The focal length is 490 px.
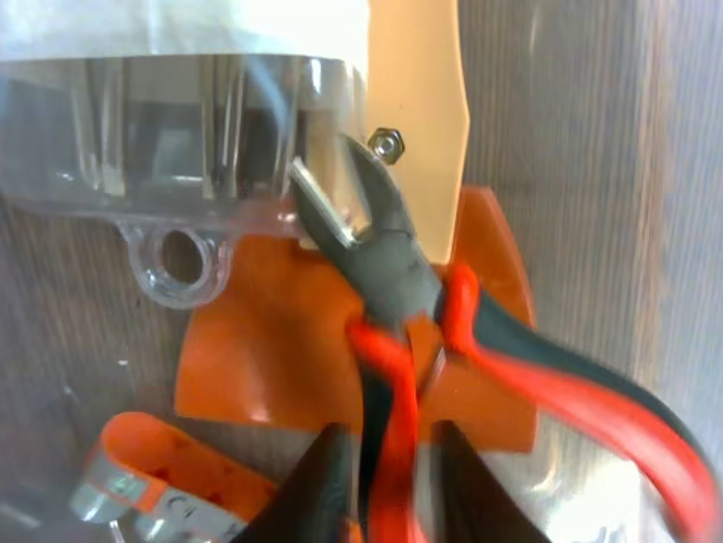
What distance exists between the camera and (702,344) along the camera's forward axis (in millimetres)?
142

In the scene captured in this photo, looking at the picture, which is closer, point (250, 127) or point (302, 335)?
point (250, 127)

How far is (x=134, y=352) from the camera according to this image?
135 millimetres

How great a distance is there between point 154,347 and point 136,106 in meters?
0.07

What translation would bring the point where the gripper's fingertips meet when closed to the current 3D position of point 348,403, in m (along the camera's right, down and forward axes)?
(-0.009, 0.000, 0.030)

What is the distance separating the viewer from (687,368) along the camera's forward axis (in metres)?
0.14

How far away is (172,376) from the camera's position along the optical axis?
13.7cm

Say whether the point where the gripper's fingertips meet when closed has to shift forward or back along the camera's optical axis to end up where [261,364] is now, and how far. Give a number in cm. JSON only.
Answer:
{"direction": "forward", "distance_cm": 3.0}

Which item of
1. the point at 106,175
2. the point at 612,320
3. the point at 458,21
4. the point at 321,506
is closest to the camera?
the point at 321,506

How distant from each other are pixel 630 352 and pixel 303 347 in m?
0.10

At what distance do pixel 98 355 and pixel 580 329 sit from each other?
0.440 ft

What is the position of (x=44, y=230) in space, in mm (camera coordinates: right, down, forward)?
(-78, -10, 126)

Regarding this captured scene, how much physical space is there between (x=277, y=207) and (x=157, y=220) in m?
0.03

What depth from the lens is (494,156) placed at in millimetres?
125

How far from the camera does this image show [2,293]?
12.9 centimetres

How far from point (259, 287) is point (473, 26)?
0.266ft

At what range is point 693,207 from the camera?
130 millimetres

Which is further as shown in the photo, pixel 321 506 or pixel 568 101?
pixel 568 101

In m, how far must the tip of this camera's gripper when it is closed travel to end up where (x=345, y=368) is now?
0.03

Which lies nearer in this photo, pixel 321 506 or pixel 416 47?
pixel 321 506

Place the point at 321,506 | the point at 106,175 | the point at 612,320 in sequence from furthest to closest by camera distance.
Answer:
1. the point at 612,320
2. the point at 106,175
3. the point at 321,506

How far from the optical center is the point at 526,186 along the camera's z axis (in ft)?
0.42

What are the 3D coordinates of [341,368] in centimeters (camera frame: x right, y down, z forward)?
(-0.5, 2.4, 12.1)

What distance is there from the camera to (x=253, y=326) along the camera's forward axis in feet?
0.40

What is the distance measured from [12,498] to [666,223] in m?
0.20

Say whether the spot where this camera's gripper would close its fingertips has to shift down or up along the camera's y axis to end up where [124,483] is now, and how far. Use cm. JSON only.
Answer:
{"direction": "down", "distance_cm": 1.9}

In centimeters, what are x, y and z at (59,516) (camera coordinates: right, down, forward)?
(-8.8, 7.2, 14.8)
